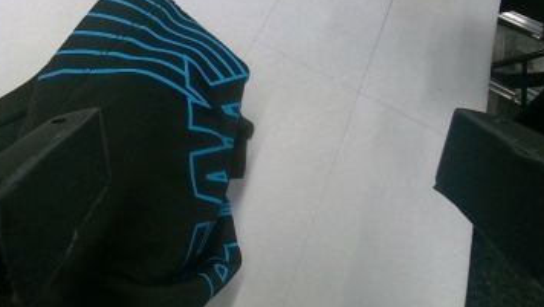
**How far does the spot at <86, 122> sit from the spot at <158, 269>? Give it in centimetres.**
6.3 cm

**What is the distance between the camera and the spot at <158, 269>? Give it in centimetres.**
11.7 cm

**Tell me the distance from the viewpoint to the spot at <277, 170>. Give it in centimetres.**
22.2 cm

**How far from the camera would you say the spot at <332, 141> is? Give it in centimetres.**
24.2 cm

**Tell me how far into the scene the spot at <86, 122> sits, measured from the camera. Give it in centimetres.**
7.7 cm

